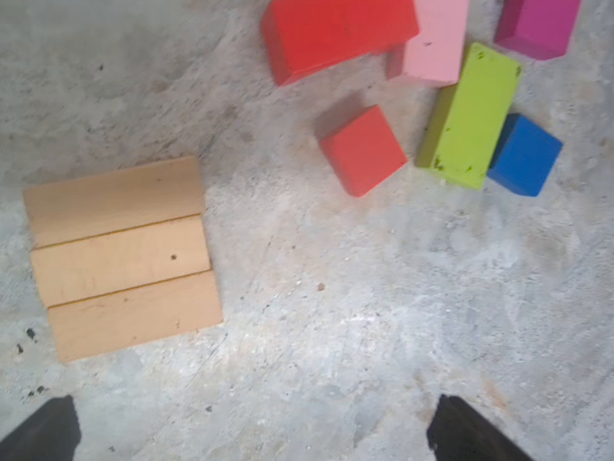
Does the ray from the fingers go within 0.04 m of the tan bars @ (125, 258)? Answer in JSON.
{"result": false}
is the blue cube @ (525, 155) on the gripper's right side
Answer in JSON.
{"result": true}
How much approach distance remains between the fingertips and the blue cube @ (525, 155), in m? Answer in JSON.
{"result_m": 0.120}
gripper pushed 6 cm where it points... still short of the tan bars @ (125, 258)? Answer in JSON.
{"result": true}
